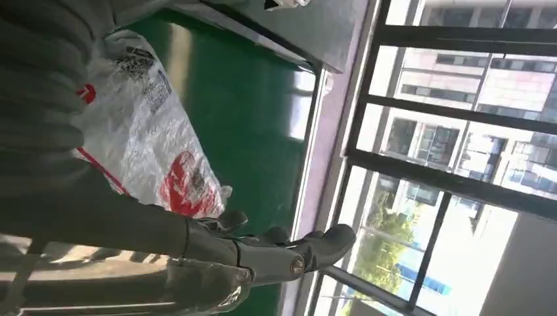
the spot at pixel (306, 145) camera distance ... 74.5 centimetres
